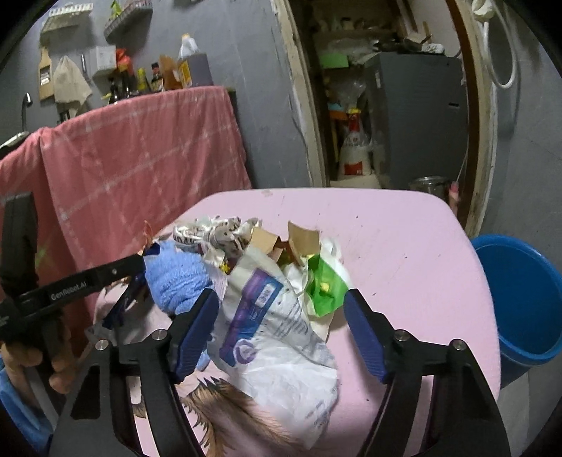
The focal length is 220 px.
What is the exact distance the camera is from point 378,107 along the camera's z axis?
96.0 centimetres

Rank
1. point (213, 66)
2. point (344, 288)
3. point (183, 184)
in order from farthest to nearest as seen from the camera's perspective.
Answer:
point (213, 66), point (183, 184), point (344, 288)

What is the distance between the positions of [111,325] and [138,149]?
0.31m

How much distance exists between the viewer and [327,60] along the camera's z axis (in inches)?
49.65

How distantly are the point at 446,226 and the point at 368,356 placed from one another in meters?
0.22

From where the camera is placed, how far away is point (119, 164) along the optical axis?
0.28m

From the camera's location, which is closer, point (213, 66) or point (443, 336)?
point (443, 336)

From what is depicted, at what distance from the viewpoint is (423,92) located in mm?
686

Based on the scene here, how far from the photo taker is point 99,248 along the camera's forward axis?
23.4 centimetres

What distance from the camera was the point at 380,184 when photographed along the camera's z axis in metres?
1.30

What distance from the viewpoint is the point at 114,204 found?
10.83 inches

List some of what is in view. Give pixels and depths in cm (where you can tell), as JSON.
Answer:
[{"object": "pink checked cloth", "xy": [141, 158], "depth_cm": 31.9}, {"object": "grey cabinet", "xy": [417, 116], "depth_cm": 76.6}, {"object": "green wrapper", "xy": [323, 285], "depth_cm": 14.1}, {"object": "blue bucket", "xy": [523, 298]}, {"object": "blue cloth", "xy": [175, 278], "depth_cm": 15.2}]

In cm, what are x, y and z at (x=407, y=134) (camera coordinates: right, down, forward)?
(63.4, -49.0, 83.8)

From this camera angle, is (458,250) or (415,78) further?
(415,78)

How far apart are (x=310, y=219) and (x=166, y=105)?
1.281ft

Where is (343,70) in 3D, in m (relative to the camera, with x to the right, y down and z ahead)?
(0.524, -1.325, 1.316)

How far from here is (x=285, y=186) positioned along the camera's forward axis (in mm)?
807

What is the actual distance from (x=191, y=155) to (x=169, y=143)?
0.07 m
